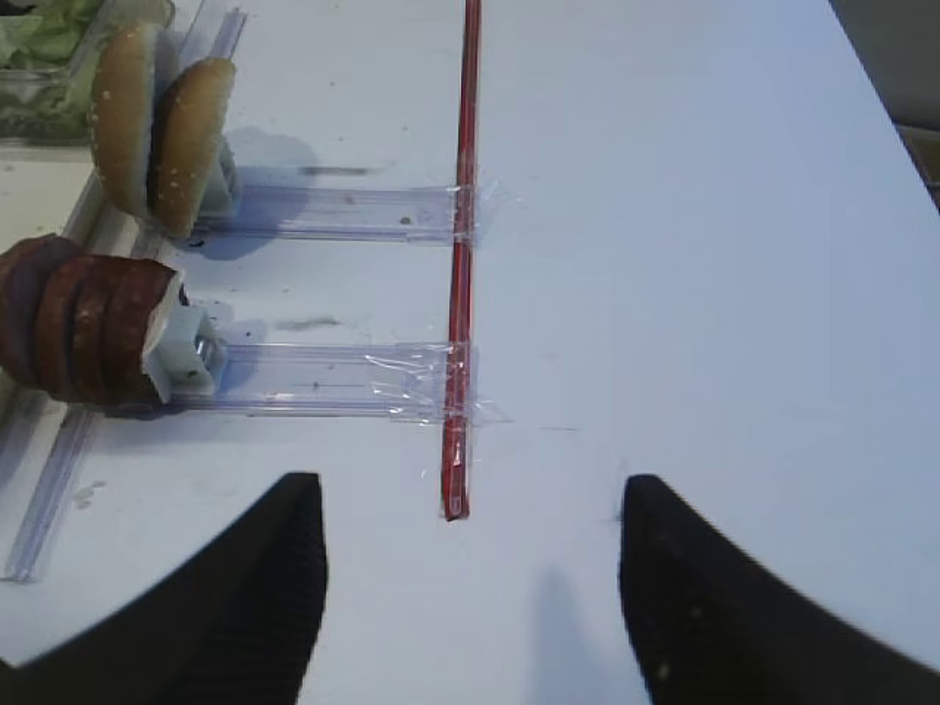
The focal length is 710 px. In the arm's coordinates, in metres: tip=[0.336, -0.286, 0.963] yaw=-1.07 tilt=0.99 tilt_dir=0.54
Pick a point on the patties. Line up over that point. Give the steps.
Patties: pixel (82, 329)
Where the gripper would land: (496, 687)
Error right in the picture: about -0.146 m
Error up in the picture: about 0.110 m
Picture right, in the arm's axes = (cos(yaw), sin(yaw)) = (cos(-1.07), sin(-1.07)) = (0.480, -0.877)
Picture up, in the arm's axes = (-sin(yaw), cos(yaw)) = (0.877, 0.480)
Move = error right * picture right + error up * picture up = -0.146 * (0.480, -0.877) + 0.110 * (0.877, 0.480) = (0.026, 0.181) m
Goal = tip + move = (0.336, -0.286) + (0.026, 0.181) = (0.362, -0.105) m
Distance to move = sqrt(0.026^2 + 0.181^2) = 0.183 m
Lined up before moving (within 0.02 m)? 0.183 >= 0.02, so no
